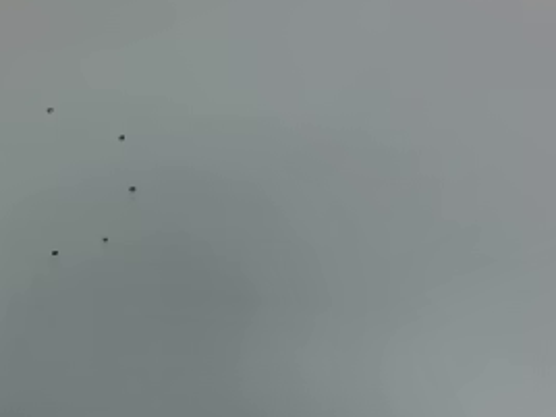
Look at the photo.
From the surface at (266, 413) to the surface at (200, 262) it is 7.3 centimeters.
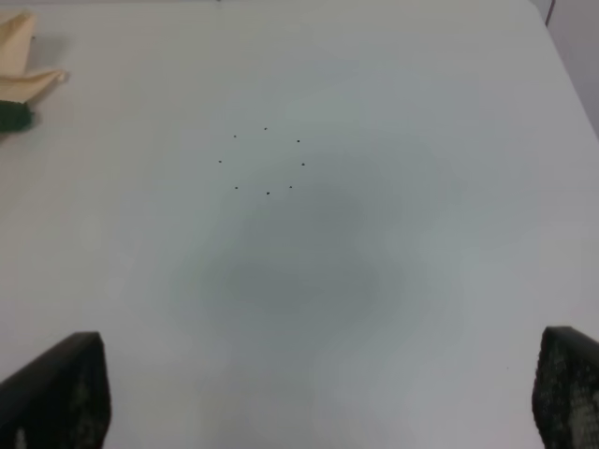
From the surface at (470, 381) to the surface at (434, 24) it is 42.2 centimeters.
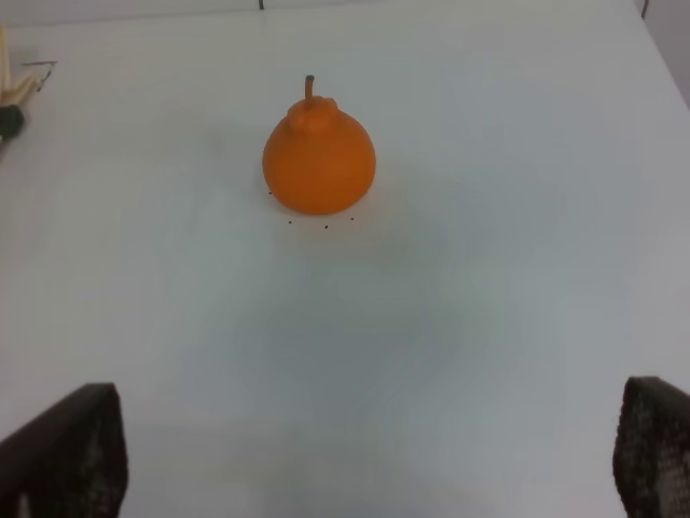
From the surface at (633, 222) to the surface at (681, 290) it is 6.1 centimeters.
